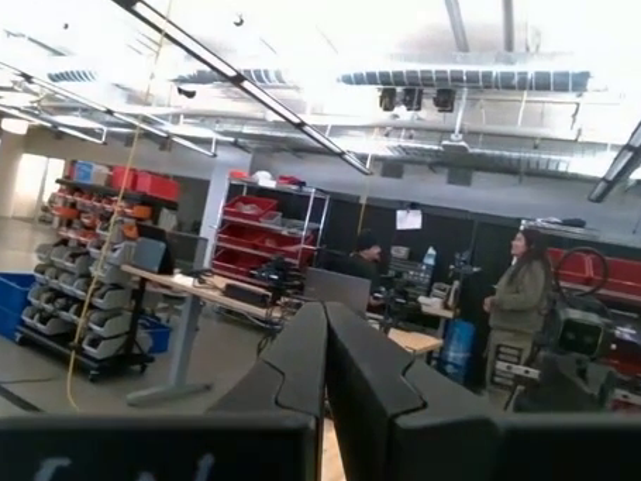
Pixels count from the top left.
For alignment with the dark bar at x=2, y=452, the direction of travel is left.
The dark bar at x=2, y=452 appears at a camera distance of 3.6 centimeters.
